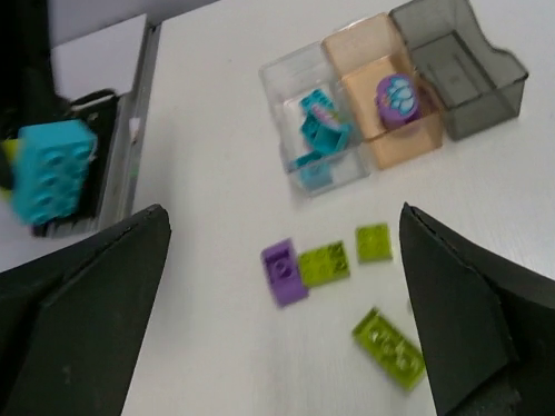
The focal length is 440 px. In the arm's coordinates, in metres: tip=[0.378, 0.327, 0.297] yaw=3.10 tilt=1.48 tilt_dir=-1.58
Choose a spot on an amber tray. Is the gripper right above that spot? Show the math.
Amber tray: at (363, 85)
Going straight down, the gripper lands at: (390, 355)
Error right in the picture ≈ -0.003 m
Error up in the picture ≈ 0.313 m
Picture right, in the arm's axes = (cos(yaw), sin(yaw)) = (cos(3.10), sin(3.10)) = (-0.999, 0.042)
Picture up, in the arm's axes = (-sin(yaw), cos(yaw)) = (-0.042, -0.999)
Move = error right × picture right + error up × picture up = -0.003 × (-0.999, 0.042) + 0.313 × (-0.042, -0.999) = (-0.010, -0.313) m
Target = tip + move = (0.378, 0.327) + (-0.010, -0.313) = (0.368, 0.014) m
Length of the move = √((-0.010)² + (-0.313)²) = 0.313 m
Lined up (within 0.02 m)? 0.313 ≥ 0.02, so no
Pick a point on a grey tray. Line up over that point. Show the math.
Grey tray: at (459, 60)
Going straight down, the gripper lands at: (390, 355)
Error right in the picture ≈ 0.113 m
Error up in the picture ≈ 0.317 m
Picture right, in the arm's axes = (cos(yaw), sin(yaw)) = (cos(3.10), sin(3.10)) = (-0.999, 0.042)
Picture up, in the arm's axes = (-sin(yaw), cos(yaw)) = (-0.042, -0.999)
Move = error right × picture right + error up × picture up = 0.113 × (-0.999, 0.042) + 0.317 × (-0.042, -0.999) = (-0.126, -0.312) m
Target = tip + move = (0.378, 0.327) + (-0.126, -0.312) = (0.252, 0.015) m
Length of the move = √((-0.126)² + (-0.312)²) = 0.336 m
Lined up before the move (within 0.02 m)? 0.336 ≥ 0.02, so no
